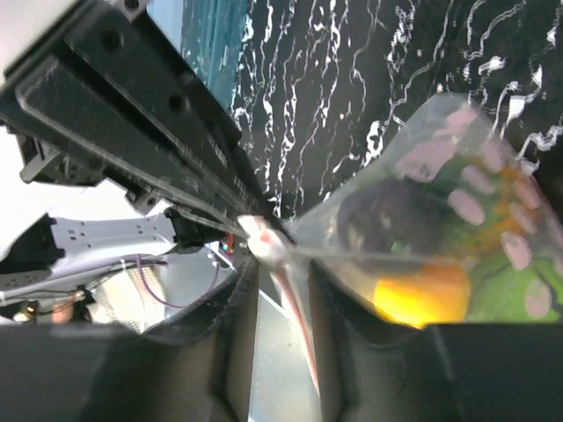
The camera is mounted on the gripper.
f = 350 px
How much is the distance from point (167,196) to point (237,130) in centimetres?
Answer: 5.7 centimeters.
How much is the distance from point (358,118) to point (170,43) in centimetres?
Answer: 33.6 centimeters.
How much is the distance from point (216,172) to point (249,346) in centimetres?
Answer: 7.6 centimeters.
Check whether the distance from the camera to point (358,118) exceeds 20 centimeters.
Answer: Yes.
Along the viewing direction, how far away is point (249,346) in centimetres?
Answer: 11.6 centimeters.
Point (167,196) vs point (27,237), which is nearer the lens?
Answer: Point (167,196).
depth from camera for point (170,43)
Answer in centimetres.
Answer: 16.8 centimeters.
What depth would a depth sensor at the camera report for point (237,130) in centimetres?
Answer: 20.8 centimeters.
